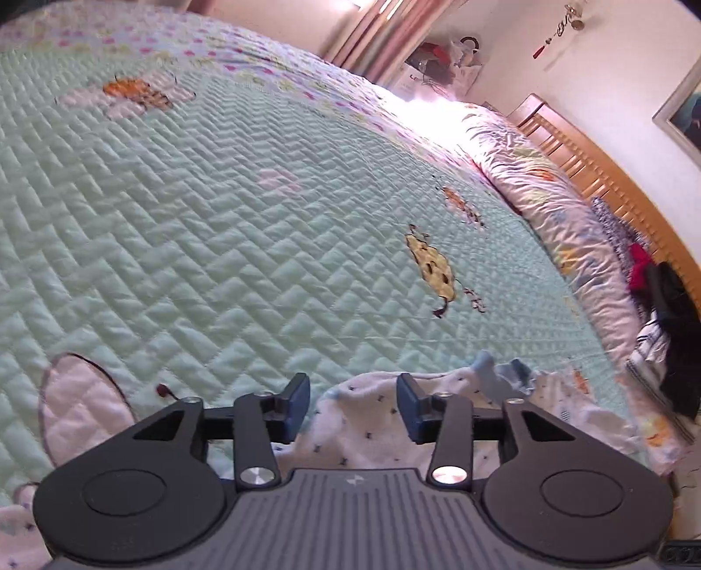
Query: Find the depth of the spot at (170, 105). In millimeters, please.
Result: 272 mm
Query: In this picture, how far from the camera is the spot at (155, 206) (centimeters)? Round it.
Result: 19 cm
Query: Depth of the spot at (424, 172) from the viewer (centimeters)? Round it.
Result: 59 cm
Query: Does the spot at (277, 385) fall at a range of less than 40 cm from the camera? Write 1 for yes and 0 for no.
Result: 1
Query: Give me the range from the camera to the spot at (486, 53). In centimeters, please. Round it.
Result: 172 cm
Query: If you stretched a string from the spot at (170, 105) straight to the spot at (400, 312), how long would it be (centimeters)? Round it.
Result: 33 cm
